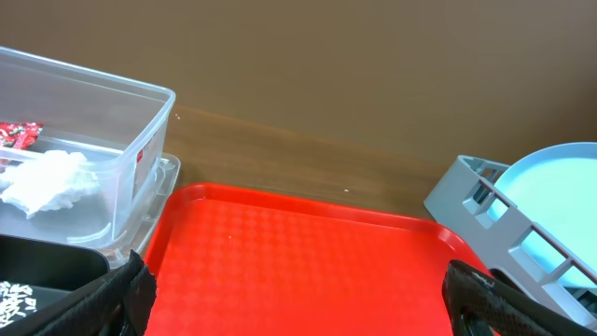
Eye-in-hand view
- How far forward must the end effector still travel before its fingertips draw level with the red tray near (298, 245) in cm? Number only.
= 20.8
